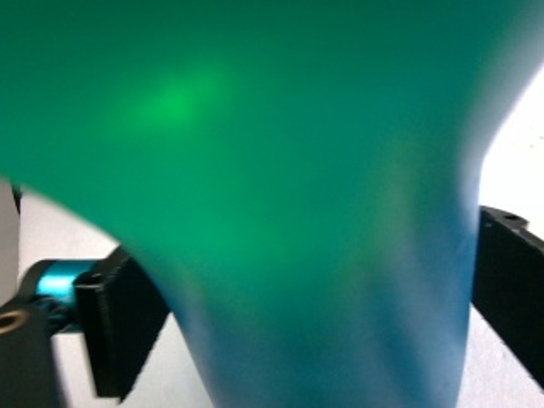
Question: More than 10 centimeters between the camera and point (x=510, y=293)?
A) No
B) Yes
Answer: A)

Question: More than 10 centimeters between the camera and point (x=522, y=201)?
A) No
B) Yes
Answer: B)

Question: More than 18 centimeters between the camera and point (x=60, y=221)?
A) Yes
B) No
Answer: A)

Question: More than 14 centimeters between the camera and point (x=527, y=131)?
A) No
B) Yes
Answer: B)

